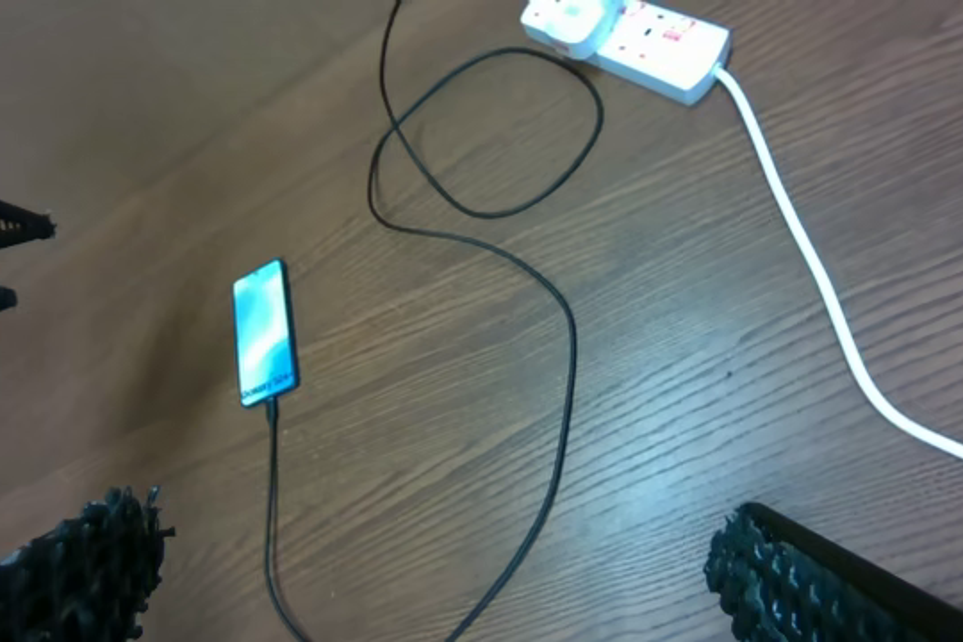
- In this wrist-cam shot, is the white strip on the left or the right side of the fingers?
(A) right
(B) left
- A
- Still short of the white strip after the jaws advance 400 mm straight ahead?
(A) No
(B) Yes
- A
